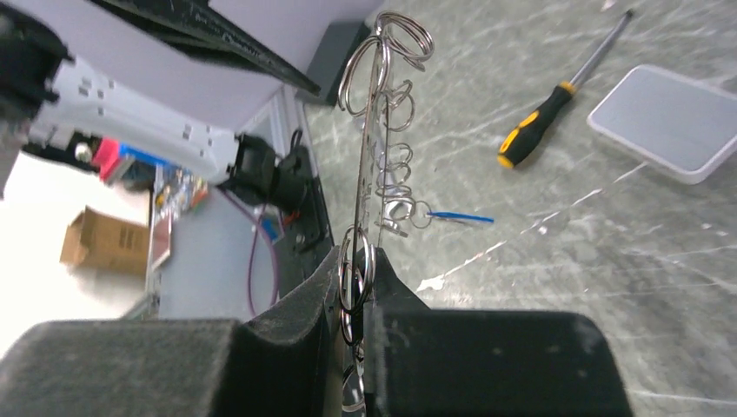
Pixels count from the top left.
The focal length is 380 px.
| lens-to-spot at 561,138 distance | 388 mm |
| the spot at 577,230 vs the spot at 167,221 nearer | the spot at 577,230 |
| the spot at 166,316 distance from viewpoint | 790 mm |
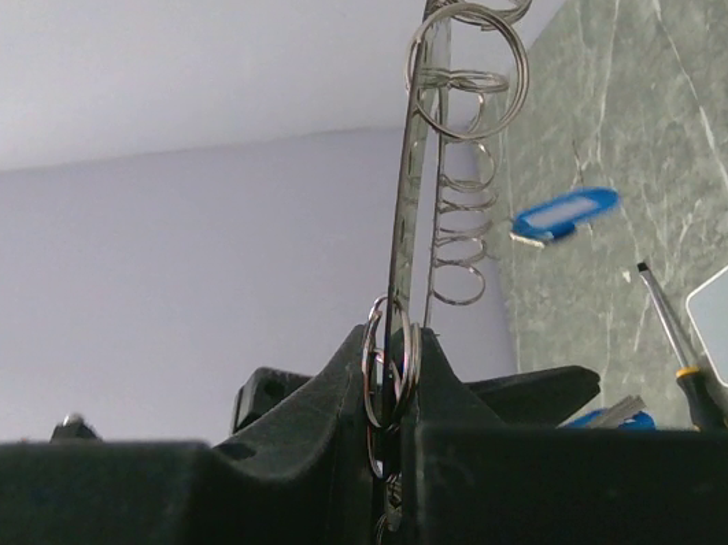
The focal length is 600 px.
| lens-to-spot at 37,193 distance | 823 mm |
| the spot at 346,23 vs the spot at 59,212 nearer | the spot at 346,23 |
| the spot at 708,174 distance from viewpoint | 398 mm |
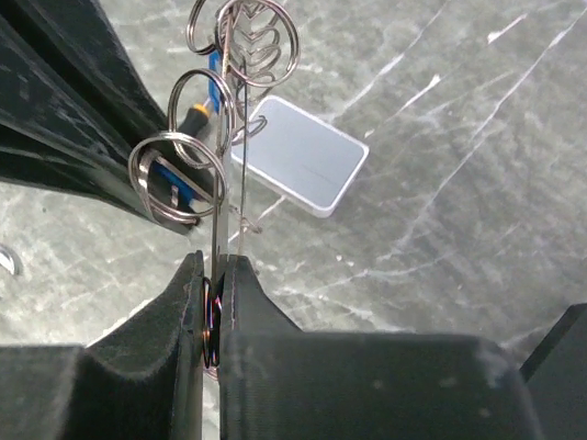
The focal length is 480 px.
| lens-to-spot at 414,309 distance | 394 mm |
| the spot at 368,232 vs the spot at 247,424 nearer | the spot at 247,424 |
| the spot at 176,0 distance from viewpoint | 475 mm |
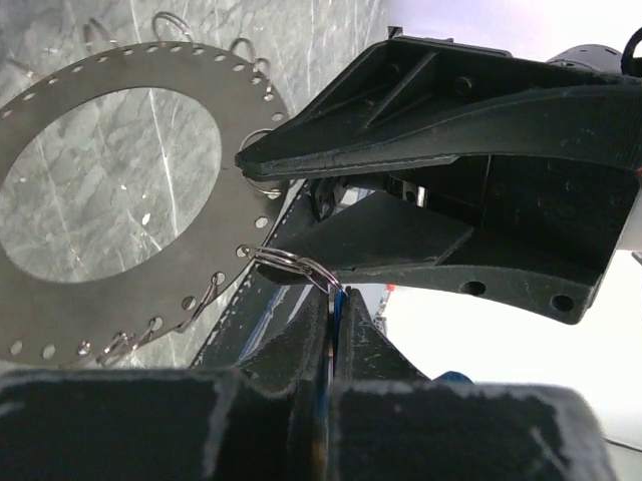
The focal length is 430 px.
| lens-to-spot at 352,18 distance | 531 mm |
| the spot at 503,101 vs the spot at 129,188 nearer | the spot at 503,101 |
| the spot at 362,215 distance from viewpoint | 180 mm |
